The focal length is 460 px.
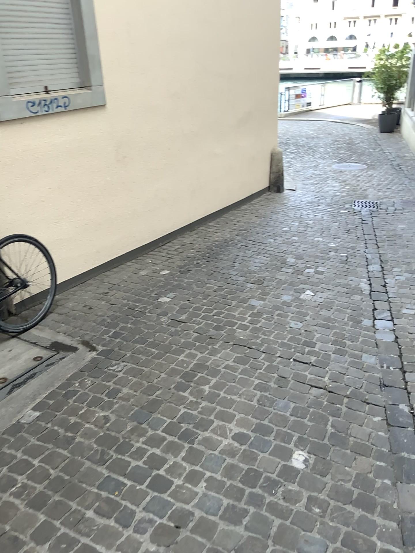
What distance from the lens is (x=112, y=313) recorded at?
3479mm

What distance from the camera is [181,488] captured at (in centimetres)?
193

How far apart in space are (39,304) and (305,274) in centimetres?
230

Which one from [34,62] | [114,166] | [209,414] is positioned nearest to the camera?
[209,414]

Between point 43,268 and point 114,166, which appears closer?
point 43,268

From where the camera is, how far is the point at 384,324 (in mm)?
3344

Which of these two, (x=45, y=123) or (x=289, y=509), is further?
(x=45, y=123)

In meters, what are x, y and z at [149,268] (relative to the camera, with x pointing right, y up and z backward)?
(-0.54, 0.02, -4.35)

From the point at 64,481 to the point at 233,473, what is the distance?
0.72 m

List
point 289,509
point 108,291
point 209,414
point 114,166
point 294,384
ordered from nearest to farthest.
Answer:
point 289,509
point 209,414
point 294,384
point 108,291
point 114,166

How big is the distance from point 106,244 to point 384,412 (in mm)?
2810

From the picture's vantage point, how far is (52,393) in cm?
256

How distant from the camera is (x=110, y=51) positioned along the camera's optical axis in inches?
151

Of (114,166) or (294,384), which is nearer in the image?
(294,384)

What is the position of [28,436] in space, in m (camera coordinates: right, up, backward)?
(-0.87, -0.81, -2.24)

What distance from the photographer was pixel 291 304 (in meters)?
3.61

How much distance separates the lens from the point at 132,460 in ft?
6.82

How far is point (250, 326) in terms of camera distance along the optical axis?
10.7 feet

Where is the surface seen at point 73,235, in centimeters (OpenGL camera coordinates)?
(-112, 29, -386)

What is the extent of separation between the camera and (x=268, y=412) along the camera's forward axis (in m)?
2.38

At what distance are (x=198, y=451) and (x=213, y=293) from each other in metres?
1.79

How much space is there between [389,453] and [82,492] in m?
1.38

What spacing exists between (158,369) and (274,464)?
973 mm
